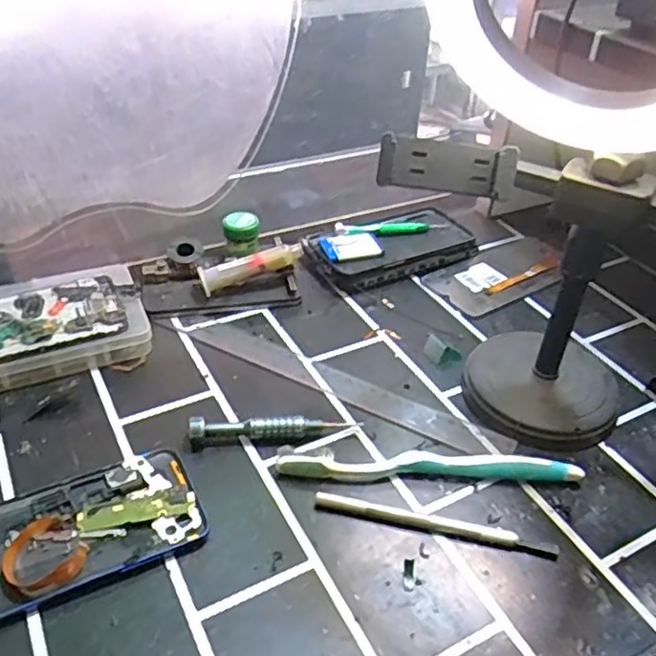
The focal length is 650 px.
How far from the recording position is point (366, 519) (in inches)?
15.05

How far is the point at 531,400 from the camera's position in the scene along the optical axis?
1.435ft

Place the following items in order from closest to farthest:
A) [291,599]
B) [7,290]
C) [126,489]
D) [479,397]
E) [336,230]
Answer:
[291,599] < [126,489] < [479,397] < [7,290] < [336,230]

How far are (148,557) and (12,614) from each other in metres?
0.069

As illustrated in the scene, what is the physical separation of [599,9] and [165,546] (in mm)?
484

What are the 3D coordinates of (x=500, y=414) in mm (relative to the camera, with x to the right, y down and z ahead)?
(115, 58, 435)

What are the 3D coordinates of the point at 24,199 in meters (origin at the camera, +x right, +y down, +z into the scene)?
(-0.227, -0.096, 0.489)

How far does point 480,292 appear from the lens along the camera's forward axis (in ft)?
1.848

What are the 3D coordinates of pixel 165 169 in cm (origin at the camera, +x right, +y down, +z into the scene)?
(-13.1, -12.8, 52.7)

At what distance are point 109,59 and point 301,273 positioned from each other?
22.2cm

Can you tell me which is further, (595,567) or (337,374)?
(337,374)

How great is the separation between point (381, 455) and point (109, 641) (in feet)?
0.613

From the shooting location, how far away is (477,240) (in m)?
0.627

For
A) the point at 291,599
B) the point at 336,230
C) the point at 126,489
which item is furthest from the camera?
the point at 336,230

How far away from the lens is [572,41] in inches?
20.35

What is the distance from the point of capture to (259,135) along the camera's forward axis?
55.0 cm

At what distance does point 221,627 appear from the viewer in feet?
1.078

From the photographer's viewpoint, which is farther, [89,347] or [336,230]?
[336,230]

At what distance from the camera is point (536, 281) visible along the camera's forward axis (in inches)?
22.36

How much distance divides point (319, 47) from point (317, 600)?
411 mm

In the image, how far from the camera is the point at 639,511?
0.397 metres

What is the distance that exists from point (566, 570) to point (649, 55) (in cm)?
35.1

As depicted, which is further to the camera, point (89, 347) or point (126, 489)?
point (89, 347)
